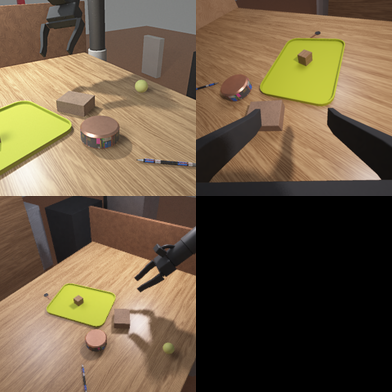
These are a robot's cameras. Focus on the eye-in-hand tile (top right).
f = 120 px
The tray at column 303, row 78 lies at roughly 35.6 cm from the camera.
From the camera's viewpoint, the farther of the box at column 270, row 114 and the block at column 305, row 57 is the block.
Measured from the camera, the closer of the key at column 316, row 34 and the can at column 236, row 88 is the can.
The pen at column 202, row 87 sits 41.3 cm from the camera.
